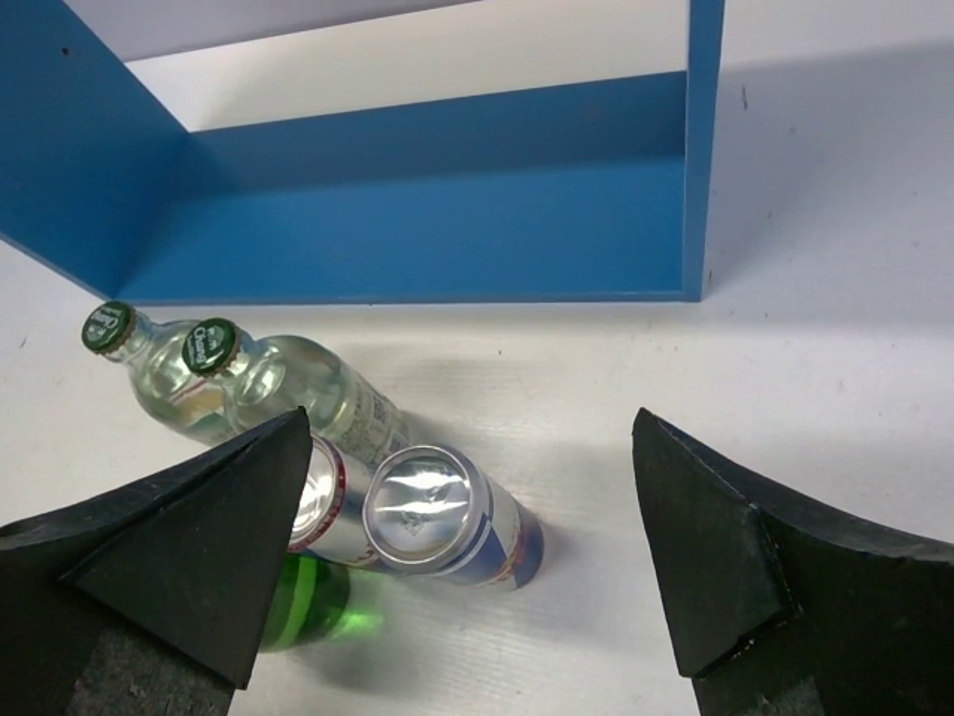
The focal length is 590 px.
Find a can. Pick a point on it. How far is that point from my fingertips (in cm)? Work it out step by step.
Where the fingertips would meet: pixel (468, 428), depth ≈ 14.9 cm
Can: pixel (438, 521), depth ≈ 22.5 cm
Ahead = object depth − fingertip depth = 22.5 − 14.9 = 7.6 cm
Right of the fingertips ≈ -1.4 cm
Down from the fingertips ≈ 4.5 cm
Straight-line distance = √(ahead² + right² + down²) = √(7.6² + (-1.4)² + 4.5²) = 8.9 cm
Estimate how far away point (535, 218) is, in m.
0.43
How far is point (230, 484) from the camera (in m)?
0.11
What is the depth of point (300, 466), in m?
0.14
